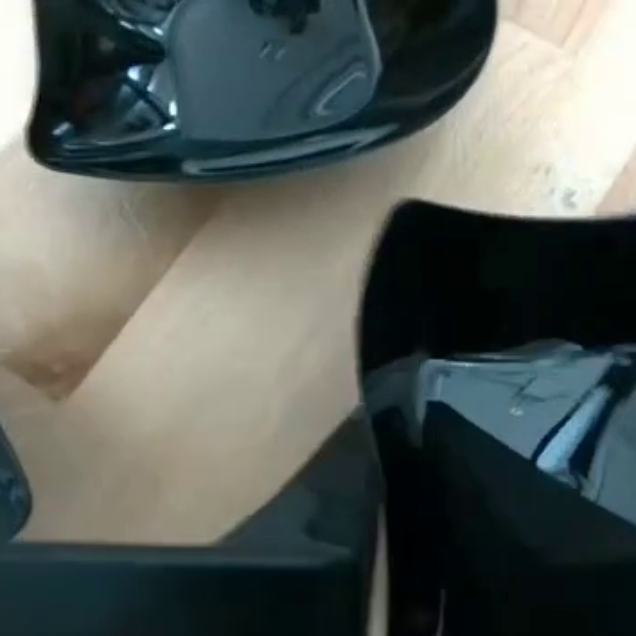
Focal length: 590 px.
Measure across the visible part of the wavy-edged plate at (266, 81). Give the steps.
Physical span ≈ 8.0 cm
Edge pixels: (38, 90), (466, 90)
Apparent span = 466 − 38 = 428 px
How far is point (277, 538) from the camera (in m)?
0.059
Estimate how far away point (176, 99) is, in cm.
12.8
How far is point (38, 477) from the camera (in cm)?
11.2
